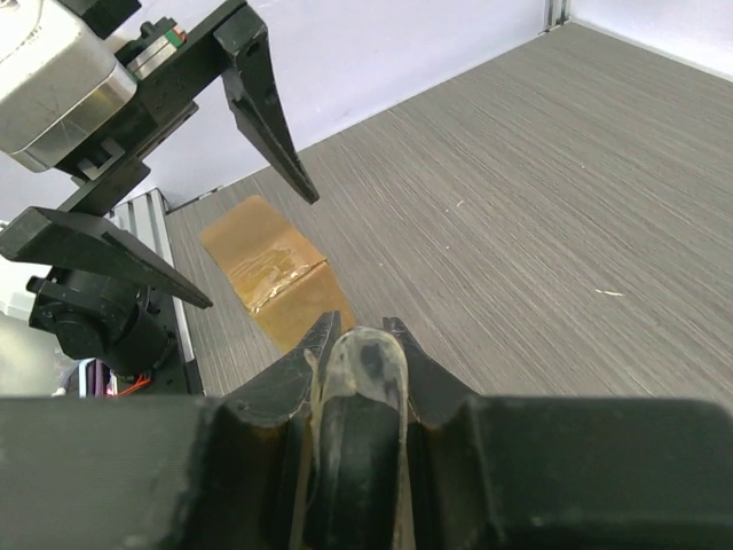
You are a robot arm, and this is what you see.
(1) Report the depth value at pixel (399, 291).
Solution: 45.7 centimeters
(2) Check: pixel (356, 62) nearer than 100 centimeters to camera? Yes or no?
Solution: yes
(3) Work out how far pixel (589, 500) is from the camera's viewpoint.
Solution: 3.0 centimeters
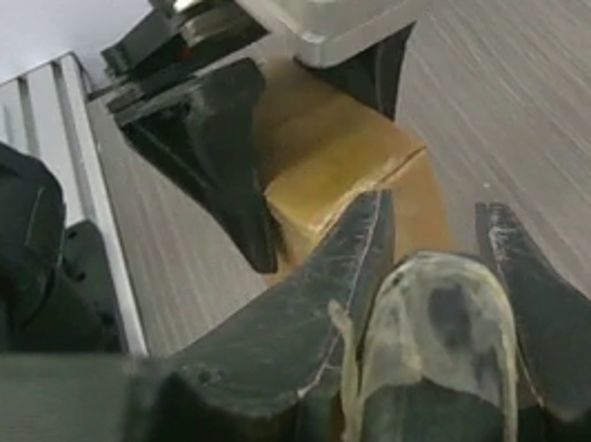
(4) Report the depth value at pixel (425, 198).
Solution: 31.4 centimeters
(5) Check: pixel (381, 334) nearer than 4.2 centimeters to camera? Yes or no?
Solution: no
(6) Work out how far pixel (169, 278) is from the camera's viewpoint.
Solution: 55.9 centimeters
